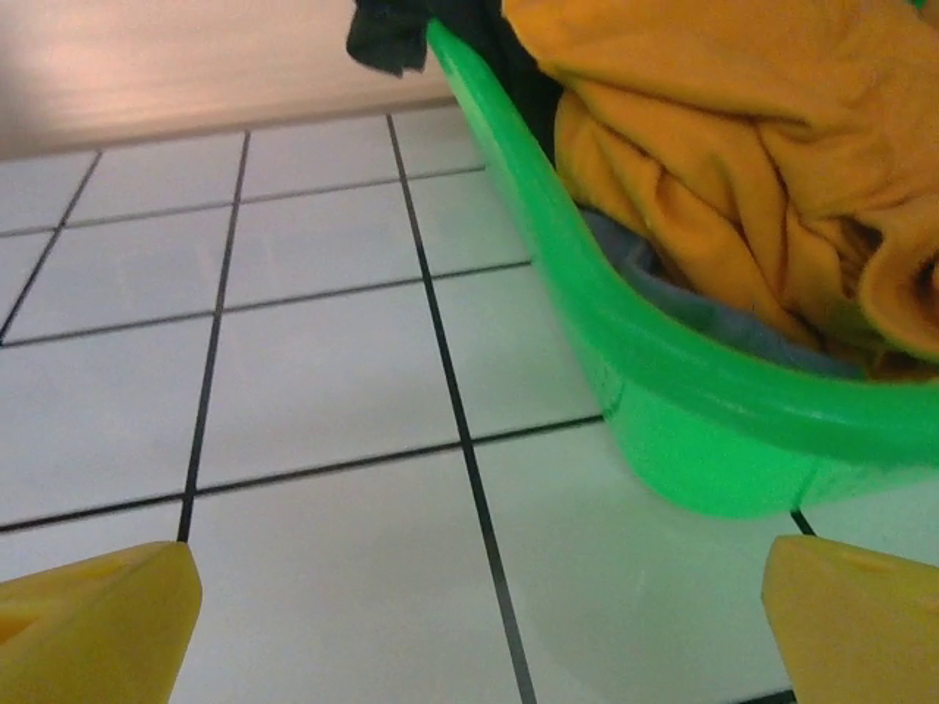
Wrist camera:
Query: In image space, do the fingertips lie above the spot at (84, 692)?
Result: Yes.
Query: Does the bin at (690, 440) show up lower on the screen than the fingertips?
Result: No.
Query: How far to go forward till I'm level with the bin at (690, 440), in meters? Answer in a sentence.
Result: The axial distance from the jaws to the bin at (690, 440) is 0.062 m.
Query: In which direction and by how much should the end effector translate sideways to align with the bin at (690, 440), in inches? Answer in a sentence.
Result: The side-to-side move that centers the gripper on the bin at (690, 440) is 2.3 in to the right.
